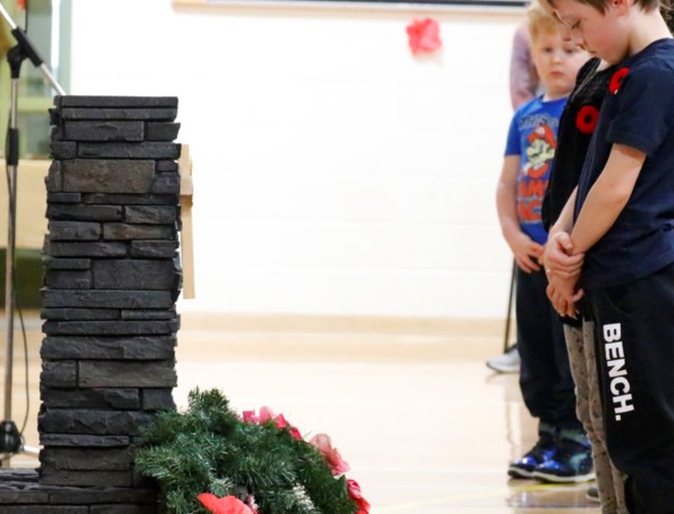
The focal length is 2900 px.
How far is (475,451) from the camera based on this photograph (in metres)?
8.49

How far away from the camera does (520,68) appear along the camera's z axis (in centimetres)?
987

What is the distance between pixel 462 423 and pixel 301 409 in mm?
571

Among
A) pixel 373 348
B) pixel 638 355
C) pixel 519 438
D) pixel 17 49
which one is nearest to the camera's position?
pixel 638 355

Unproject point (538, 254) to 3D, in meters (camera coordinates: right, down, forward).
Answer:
(0.51, -0.01, 7.32)

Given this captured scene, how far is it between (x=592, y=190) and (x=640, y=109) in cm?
16

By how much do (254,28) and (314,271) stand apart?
1.32 m

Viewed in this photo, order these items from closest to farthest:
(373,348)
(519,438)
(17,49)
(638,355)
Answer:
(638,355) < (17,49) < (519,438) < (373,348)

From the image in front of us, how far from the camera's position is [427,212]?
50.6 feet

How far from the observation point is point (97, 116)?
4654 mm

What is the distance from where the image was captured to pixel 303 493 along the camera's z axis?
474 centimetres

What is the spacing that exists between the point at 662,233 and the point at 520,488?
2792mm

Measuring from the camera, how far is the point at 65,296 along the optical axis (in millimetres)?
4615

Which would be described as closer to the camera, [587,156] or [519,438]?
[587,156]

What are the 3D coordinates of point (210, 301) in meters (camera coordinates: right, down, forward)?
(-0.66, 0.23, 15.26)

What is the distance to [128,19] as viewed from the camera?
1510cm

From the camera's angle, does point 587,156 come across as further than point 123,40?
No

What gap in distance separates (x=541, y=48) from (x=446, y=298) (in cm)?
849

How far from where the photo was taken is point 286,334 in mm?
15012

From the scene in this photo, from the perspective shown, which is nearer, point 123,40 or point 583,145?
point 583,145

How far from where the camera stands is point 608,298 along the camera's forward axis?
4.67 meters

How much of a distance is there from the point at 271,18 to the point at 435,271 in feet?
5.24

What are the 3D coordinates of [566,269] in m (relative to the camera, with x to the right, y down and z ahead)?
(0.37, 0.02, 4.72)
